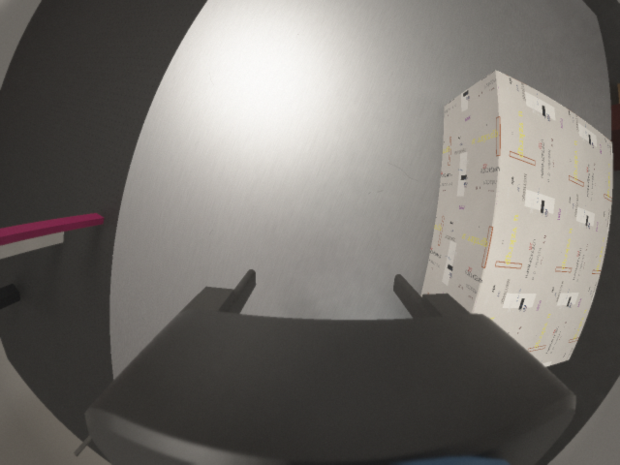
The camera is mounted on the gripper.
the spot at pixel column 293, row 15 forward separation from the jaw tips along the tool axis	7.6cm.
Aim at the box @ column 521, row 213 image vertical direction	Up.
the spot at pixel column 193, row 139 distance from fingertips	18.9cm.
